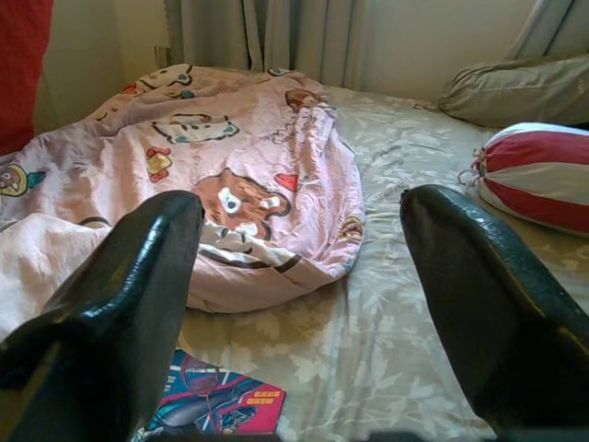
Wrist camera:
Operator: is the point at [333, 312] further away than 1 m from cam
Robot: No
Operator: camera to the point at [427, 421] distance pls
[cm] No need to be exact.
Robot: It's roughly 43 cm from the lens.
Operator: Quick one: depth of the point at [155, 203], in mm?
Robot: Roughly 80 mm.
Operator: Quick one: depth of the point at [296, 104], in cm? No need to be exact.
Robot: 105 cm, roughly.
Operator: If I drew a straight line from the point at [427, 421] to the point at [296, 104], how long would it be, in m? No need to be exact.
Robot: Just about 0.84 m.
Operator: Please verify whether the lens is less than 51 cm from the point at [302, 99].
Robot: No
